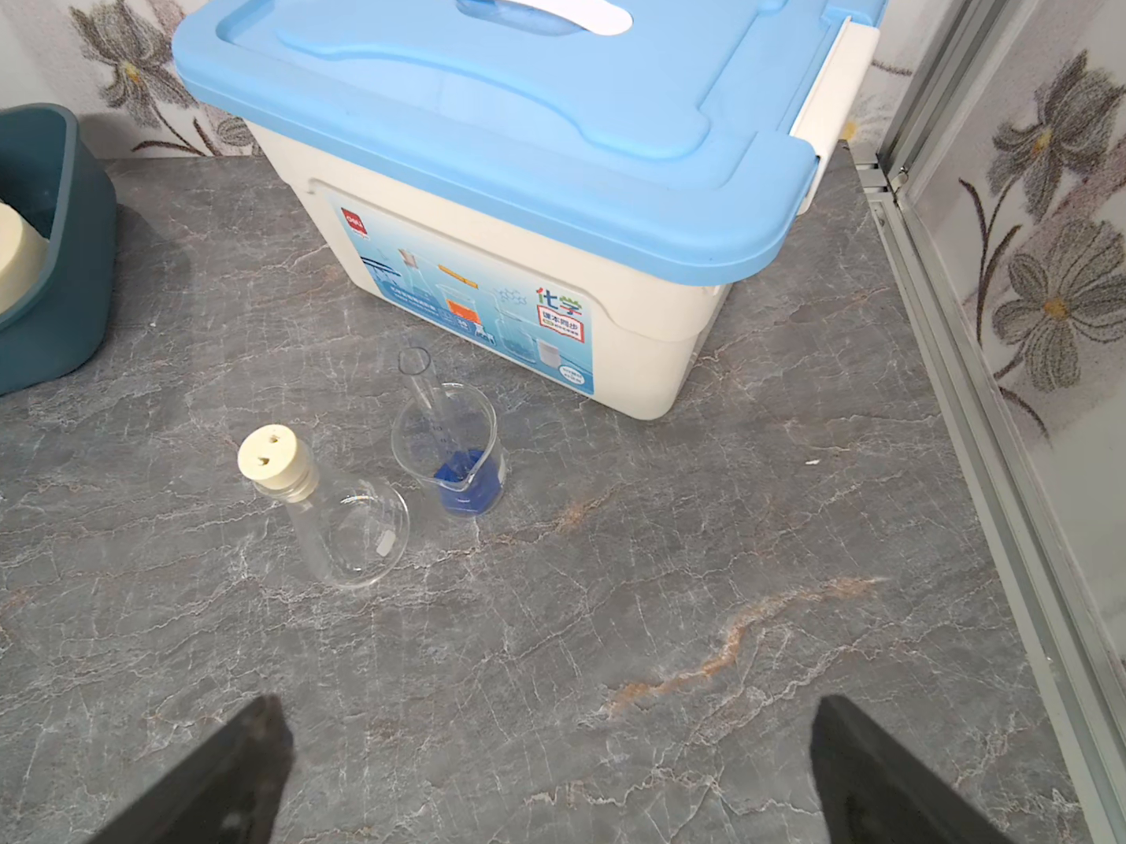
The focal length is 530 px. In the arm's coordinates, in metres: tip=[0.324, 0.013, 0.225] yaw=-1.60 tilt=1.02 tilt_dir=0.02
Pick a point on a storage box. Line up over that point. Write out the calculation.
Storage box: at (551, 144)
Where the gripper would land: (575, 759)
Offset right in the image ≈ -0.002 m
Offset up in the image ≈ 0.208 m
Image right, in the arm's axes = (cos(yaw), sin(yaw)) = (cos(-1.60), sin(-1.60)) = (-0.029, -1.000)
Image up, in the arm's axes = (-sin(yaw), cos(yaw)) = (1.000, -0.029)
Move = offset right × image right + offset up × image up = -0.002 × (-0.029, -1.000) + 0.208 × (1.000, -0.029) = (0.208, -0.004) m
New position = tip + move = (0.324, 0.013) + (0.208, -0.004) = (0.532, 0.009) m
Length of the move = √(0.208² + (-0.004)²) = 0.208 m
Lined up already (within 0.02 m)? 0.208 ≥ 0.02, so no
